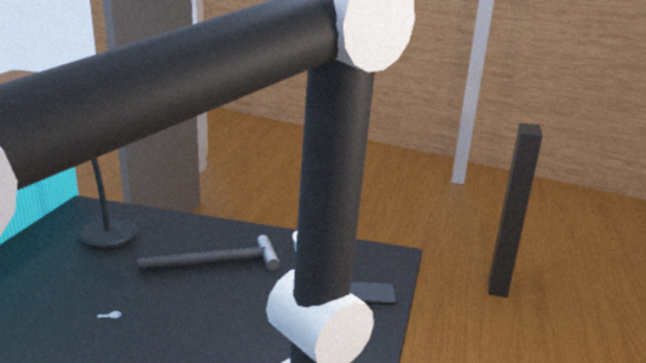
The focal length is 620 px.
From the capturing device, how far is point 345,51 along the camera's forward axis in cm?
67.3

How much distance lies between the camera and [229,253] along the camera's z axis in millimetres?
1294

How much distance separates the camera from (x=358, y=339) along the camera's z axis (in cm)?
85.5

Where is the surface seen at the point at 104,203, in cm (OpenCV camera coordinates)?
(-48.4, 5.0, 134.3)

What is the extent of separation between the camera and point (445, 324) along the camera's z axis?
2.612m

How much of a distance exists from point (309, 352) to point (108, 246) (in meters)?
0.680

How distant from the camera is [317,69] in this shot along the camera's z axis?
720 mm

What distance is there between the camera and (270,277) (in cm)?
125.6

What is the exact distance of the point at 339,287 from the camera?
0.818 metres

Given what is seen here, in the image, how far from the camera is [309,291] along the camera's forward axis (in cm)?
81.6

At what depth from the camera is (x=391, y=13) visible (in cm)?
69.2

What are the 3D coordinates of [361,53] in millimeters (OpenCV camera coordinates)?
(41, -138, 683)

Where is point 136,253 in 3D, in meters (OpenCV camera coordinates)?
(-0.408, 0.157, 1.319)

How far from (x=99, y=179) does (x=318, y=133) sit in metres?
0.751
